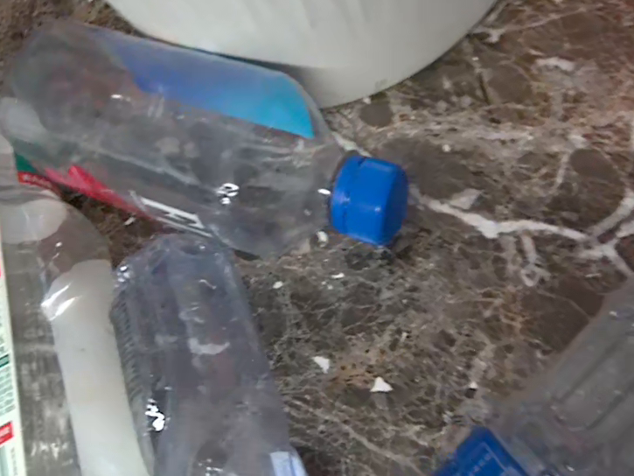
If a bug swapped left and right in a detector, which object would it wrongly call the left one, the blue-labelled bottle located at 177,133 or the blue cap located at 370,188?
the blue cap

If a gripper can open just wide enough to grasp the blue-labelled bottle located at 177,133, can it open wide enough to grasp the blue cap located at 370,188?
yes

Imagine showing someone this image flipped left-to-right; which object would they see farther right, the blue cap located at 370,188 or the blue-labelled bottle located at 177,133?
the blue-labelled bottle

If someone assumed the blue cap located at 370,188 was exactly as large as the blue-labelled bottle located at 177,133, would they underestimate or overestimate the size of the blue cap located at 370,188?
overestimate

